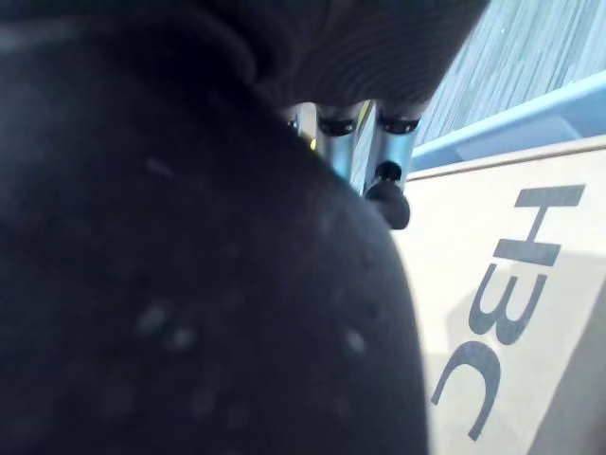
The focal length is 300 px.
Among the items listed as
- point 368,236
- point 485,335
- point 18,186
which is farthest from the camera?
point 485,335

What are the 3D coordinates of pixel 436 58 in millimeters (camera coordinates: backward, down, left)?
(-71, -44, -35)

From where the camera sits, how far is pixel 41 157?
42 mm

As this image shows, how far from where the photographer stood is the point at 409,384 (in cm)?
6.4

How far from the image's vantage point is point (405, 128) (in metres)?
0.108

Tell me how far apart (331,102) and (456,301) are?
0.228 meters

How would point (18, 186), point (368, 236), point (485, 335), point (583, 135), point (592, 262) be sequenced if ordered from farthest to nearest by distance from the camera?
point (583, 135), point (485, 335), point (592, 262), point (368, 236), point (18, 186)

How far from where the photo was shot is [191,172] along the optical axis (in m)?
0.055

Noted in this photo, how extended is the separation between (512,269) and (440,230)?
0.087 m

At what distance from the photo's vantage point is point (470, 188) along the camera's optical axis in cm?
28.9

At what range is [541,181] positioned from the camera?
226mm

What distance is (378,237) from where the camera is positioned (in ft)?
0.248

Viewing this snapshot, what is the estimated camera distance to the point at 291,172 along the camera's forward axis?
6.9cm

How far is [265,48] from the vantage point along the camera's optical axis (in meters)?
0.059

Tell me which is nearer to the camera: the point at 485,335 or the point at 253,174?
the point at 253,174

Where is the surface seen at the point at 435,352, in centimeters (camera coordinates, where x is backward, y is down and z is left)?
(-25.0, 9.0, -12.1)

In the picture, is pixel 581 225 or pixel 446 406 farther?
pixel 446 406

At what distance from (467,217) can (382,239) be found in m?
0.244

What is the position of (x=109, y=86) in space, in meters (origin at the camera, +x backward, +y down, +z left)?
(-0.045, -0.023, 0.027)

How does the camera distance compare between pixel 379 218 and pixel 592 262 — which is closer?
pixel 379 218

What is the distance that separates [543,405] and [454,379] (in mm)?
58
